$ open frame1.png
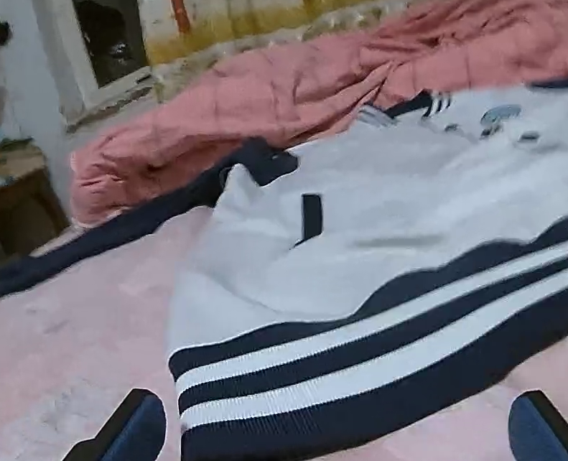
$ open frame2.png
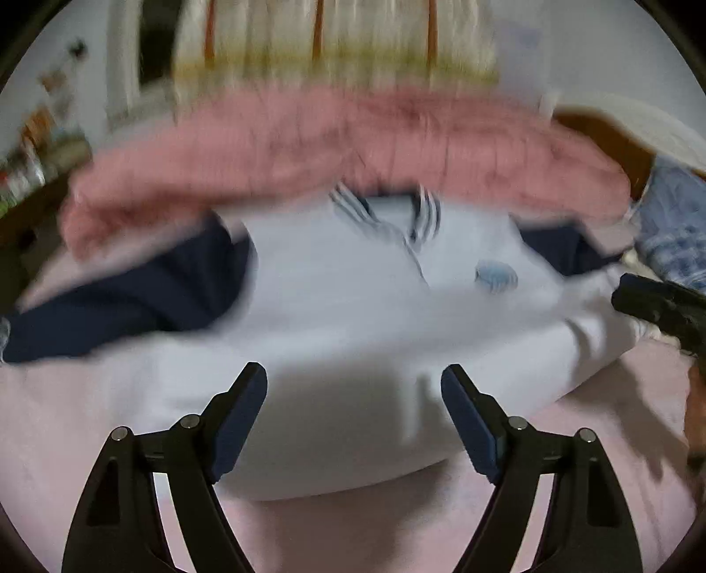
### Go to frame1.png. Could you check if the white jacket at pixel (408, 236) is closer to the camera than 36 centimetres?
yes

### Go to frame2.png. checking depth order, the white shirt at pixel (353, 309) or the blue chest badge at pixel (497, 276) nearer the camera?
The white shirt is nearer.

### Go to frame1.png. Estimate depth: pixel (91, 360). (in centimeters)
I'd estimate 22.3 centimetres.

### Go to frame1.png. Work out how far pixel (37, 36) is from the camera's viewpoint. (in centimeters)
Its depth is about 142.4 centimetres.

